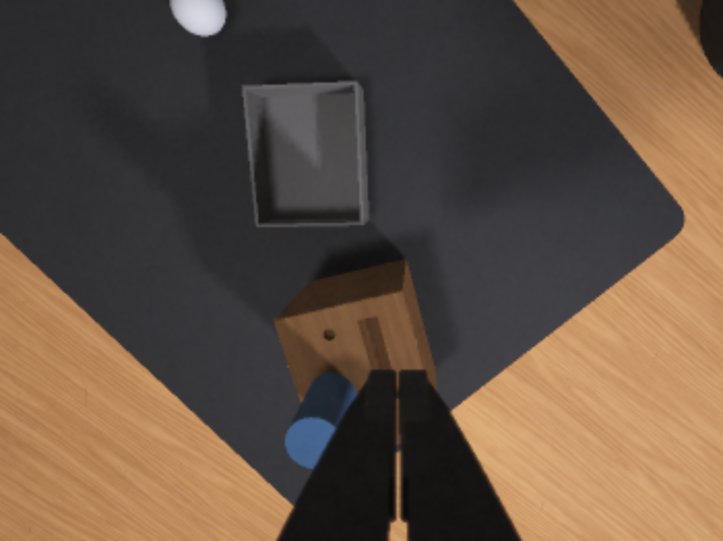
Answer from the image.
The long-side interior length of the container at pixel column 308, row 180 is 8 cm.
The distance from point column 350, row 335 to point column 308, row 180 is 11 cm.
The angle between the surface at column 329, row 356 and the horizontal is 0 deg.
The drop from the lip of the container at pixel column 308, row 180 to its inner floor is 2 cm.
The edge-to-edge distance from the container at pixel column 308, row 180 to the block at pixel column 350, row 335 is 3 cm.
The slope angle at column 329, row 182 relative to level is 0 deg.
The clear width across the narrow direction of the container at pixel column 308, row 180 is 6 cm.
